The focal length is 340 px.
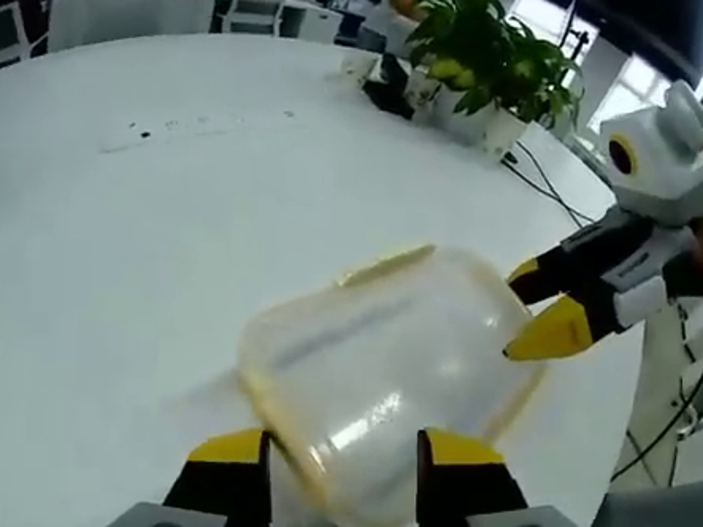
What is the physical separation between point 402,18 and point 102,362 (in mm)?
1548

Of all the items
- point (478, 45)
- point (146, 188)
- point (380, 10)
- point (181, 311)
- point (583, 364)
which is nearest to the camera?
point (181, 311)

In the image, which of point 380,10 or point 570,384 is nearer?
point 570,384

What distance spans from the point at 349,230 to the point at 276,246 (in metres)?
0.076

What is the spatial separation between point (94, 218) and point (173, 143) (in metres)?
0.138

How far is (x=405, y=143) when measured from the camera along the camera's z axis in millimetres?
513

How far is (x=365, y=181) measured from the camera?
382 mm

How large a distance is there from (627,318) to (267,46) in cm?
91.1

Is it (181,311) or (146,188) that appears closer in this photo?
(181,311)

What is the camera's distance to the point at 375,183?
0.387 metres

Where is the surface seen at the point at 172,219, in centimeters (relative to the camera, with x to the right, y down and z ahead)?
(-14.7, -3.7, 24.7)

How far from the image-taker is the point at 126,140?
29.5 centimetres

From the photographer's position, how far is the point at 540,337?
14.8cm

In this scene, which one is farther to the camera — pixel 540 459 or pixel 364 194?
pixel 364 194

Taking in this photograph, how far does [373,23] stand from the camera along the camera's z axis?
1321 mm

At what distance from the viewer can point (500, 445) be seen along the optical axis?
0.211m

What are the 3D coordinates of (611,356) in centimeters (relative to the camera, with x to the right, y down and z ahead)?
(35.7, 12.2, 34.4)

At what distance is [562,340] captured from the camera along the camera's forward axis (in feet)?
0.466

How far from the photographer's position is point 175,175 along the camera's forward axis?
0.283 meters

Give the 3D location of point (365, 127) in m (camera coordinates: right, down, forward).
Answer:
(0.023, -0.214, 0.501)

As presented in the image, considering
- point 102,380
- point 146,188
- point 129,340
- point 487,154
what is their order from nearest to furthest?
point 102,380 → point 129,340 → point 146,188 → point 487,154

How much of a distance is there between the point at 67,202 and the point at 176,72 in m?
0.375

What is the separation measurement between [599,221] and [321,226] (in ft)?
0.765
